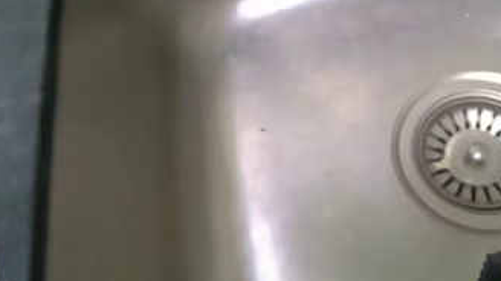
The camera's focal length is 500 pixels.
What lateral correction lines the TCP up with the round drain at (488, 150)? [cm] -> Right: 18.3 centimetres
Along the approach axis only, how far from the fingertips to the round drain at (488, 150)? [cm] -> 23.5 centimetres
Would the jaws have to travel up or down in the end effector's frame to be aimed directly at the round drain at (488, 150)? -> Down
